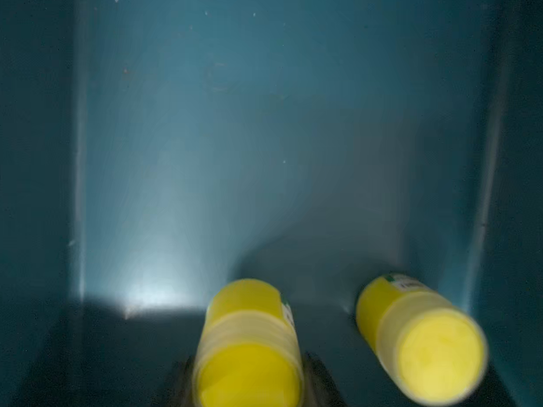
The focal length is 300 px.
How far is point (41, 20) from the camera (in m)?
0.100
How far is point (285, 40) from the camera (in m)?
0.123
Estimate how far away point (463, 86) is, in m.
0.126
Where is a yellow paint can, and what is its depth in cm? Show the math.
Location: (246, 376)
Edges: (194, 360), (301, 360)
Apparent span = 301 - 194 = 107 px
True span ≈ 2.9 cm
Distance from the camera = focal length · true span / apparent span = 300 · 2.9 / 107 = 8.1 cm
